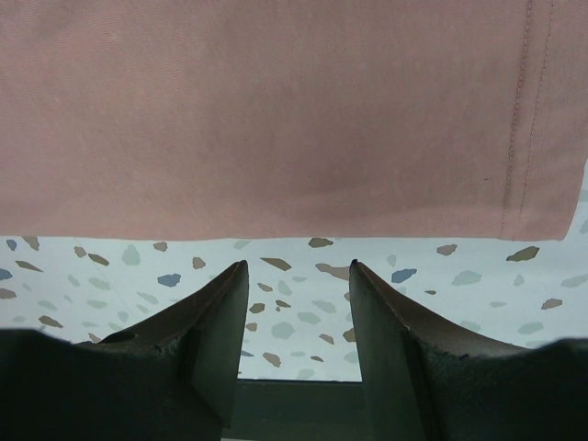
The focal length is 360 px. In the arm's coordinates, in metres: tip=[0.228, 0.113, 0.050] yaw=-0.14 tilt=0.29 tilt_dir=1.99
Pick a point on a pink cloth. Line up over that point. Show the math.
Pink cloth: pixel (185, 119)
Spot straight below the gripper: (312, 210)
Error right in the image ~ -0.058 m
Error up in the image ~ 0.045 m
Image right, in the arm's axes = (cos(yaw), sin(yaw)) = (cos(-0.14), sin(-0.14)) = (0.990, -0.140)
Image up, in the arm's axes = (-sin(yaw), cos(yaw)) = (0.140, 0.990)
Move = error right * image right + error up * image up = -0.058 * (0.990, -0.140) + 0.045 * (0.140, 0.990) = (-0.051, 0.053) m
Goal = tip + move = (0.228, 0.113) + (-0.051, 0.053) = (0.177, 0.166) m
Distance to move = sqrt((-0.051)**2 + 0.053**2) = 0.074 m
Lined up to begin with (within 0.02 m)? 0.074 >= 0.02, so no
